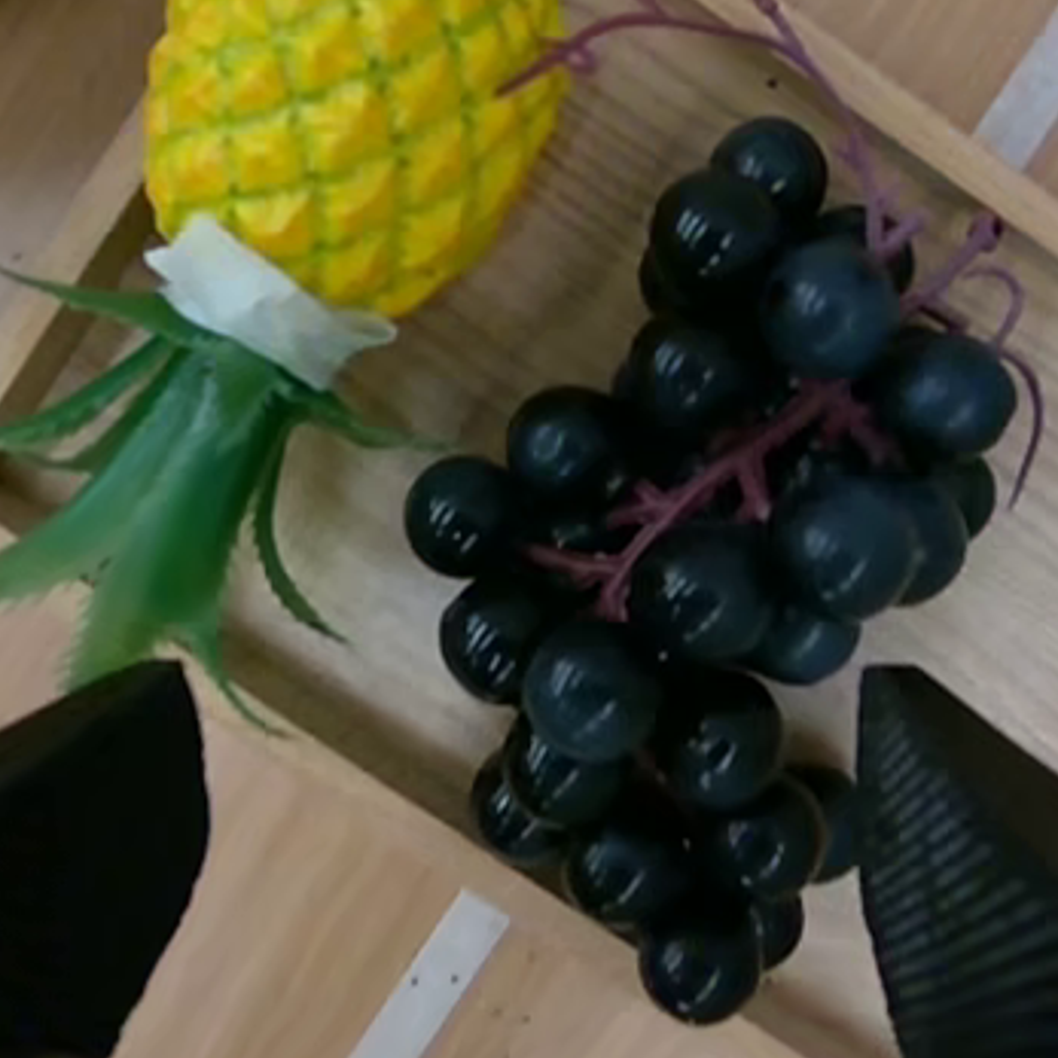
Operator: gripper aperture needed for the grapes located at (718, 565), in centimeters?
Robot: 2.0 cm
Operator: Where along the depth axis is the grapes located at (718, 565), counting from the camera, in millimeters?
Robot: 172 mm
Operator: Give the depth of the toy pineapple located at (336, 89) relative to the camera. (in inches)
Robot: 6.3 in
